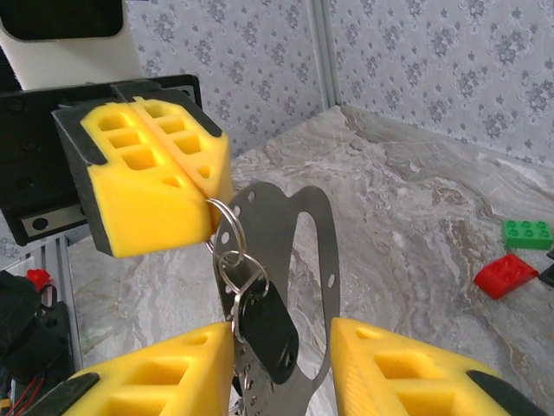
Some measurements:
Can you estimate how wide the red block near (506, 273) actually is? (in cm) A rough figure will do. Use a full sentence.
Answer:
The span of the red block near (506, 273) from edge to edge is 3 cm.
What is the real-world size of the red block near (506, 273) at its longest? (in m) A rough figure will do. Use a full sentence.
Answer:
The actual length of the red block near (506, 273) is close to 0.06 m.
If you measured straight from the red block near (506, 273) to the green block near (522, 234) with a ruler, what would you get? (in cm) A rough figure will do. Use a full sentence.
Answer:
The red block near (506, 273) and the green block near (522, 234) are 7 cm apart.
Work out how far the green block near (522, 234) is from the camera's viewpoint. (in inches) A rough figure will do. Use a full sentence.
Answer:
Along the camera's viewing axis, the green block near (522, 234) is 17 in out.
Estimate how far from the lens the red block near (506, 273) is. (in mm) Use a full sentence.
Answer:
The z-distance from the camera to the red block near (506, 273) is 383 mm.
